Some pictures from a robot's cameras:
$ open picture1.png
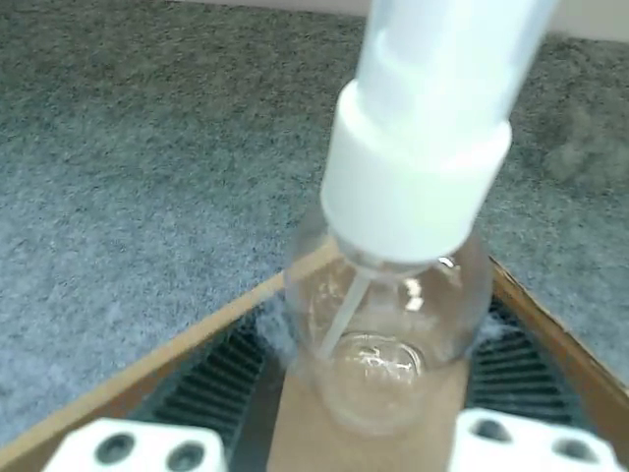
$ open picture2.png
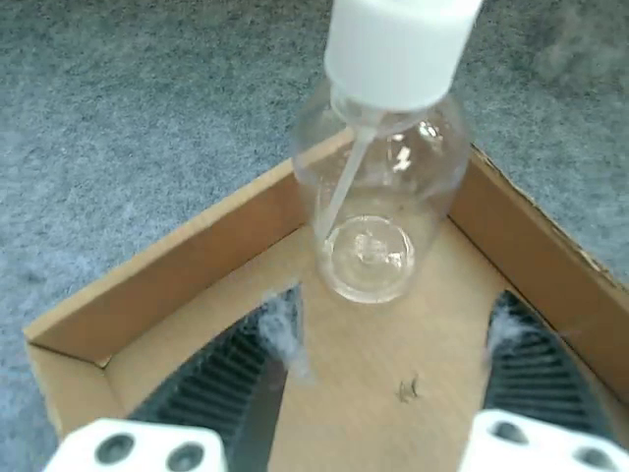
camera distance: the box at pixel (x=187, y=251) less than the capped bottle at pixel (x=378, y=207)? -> No
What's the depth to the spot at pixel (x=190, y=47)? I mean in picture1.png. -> 27.1 cm
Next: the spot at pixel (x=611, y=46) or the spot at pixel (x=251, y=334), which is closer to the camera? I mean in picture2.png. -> The spot at pixel (x=251, y=334)
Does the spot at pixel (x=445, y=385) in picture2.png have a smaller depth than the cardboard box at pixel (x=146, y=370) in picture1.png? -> No
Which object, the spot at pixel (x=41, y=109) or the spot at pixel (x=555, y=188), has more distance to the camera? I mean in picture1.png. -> The spot at pixel (x=41, y=109)
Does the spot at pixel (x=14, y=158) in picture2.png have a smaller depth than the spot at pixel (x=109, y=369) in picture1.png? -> No
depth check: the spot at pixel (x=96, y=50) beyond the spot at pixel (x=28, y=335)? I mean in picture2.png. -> Yes
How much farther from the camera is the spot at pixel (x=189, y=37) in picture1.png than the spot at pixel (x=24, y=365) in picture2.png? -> 10.1 cm
